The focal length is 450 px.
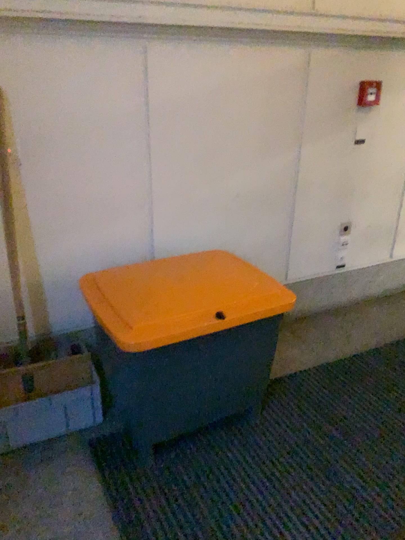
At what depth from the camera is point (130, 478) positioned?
6.00 ft

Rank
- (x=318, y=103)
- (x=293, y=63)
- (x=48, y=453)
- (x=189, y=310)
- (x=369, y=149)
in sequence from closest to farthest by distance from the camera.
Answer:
(x=189, y=310)
(x=48, y=453)
(x=293, y=63)
(x=318, y=103)
(x=369, y=149)

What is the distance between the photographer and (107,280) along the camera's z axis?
190 cm

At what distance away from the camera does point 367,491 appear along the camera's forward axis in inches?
70.7

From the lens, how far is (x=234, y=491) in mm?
1793

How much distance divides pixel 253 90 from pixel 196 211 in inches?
26.8

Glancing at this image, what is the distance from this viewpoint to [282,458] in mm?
1957

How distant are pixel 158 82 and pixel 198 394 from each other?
4.59 ft

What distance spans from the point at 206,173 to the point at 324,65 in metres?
0.88

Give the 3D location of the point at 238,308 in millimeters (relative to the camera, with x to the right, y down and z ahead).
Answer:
(144, 173, 1762)

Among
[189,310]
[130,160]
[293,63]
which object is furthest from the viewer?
[293,63]

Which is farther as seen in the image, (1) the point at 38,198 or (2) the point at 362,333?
(2) the point at 362,333

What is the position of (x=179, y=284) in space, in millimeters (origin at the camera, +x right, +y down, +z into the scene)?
(-93, 86, 1868)

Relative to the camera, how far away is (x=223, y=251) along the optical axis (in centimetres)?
254

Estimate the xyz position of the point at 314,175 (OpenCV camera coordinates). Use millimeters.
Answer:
(674, -532, 2680)

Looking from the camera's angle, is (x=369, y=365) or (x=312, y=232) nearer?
(x=369, y=365)

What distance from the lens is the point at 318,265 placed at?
2.97 m

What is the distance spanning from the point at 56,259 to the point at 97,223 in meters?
0.26

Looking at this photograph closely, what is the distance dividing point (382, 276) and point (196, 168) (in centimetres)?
174

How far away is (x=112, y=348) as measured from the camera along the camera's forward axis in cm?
174

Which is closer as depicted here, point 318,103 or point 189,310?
point 189,310

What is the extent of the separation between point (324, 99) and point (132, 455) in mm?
2094

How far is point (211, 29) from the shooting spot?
205 cm
